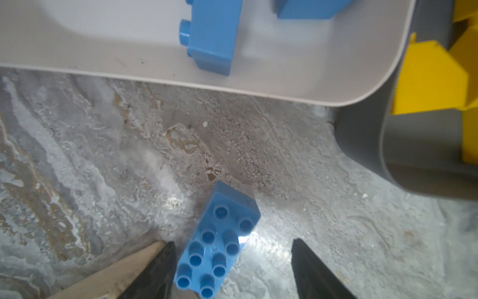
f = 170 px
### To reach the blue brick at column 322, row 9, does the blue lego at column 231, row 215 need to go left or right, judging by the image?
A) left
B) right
B

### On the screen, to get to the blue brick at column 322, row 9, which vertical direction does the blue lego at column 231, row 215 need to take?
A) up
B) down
A

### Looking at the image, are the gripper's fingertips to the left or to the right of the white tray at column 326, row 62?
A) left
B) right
A

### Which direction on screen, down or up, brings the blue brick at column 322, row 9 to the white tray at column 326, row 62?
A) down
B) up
A

